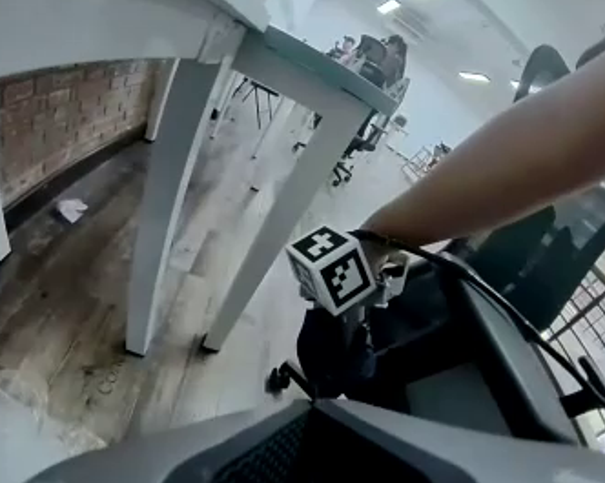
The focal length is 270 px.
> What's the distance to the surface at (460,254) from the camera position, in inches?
17.9 in
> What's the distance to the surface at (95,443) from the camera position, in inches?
16.2 in
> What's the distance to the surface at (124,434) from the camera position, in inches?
18.2 in
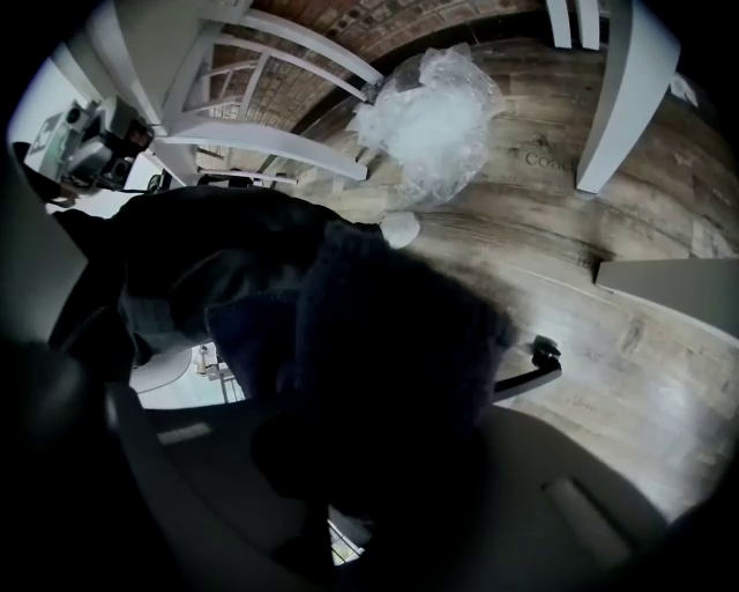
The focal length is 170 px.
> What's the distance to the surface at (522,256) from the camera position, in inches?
13.2 in
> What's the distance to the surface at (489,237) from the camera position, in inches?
15.3 in
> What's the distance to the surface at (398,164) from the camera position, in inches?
21.3 in
